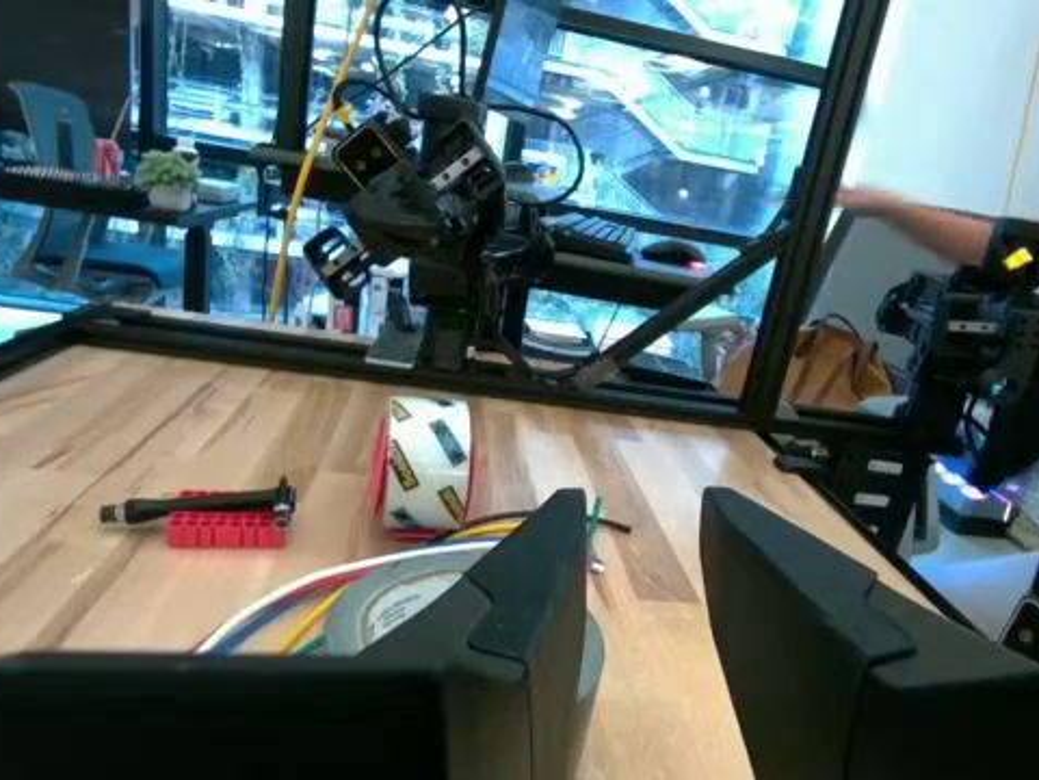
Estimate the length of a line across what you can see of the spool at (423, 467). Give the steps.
Actual size: about 8.1 cm
Endpoints: (423, 399), (423, 531)
Apparent size = 531 - 399 = 132 px
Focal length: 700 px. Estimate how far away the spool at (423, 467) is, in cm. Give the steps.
Depth = focal length * actual size / apparent size = 700 * 8.1 / 132 = 43.0 cm
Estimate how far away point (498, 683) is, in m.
0.048
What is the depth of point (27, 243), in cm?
270.4
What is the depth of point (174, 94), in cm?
304.0
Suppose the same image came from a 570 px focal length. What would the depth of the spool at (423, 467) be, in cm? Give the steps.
Depth = focal length * actual size / apparent size = 570 * 8.1 / 132 = 35.0 cm
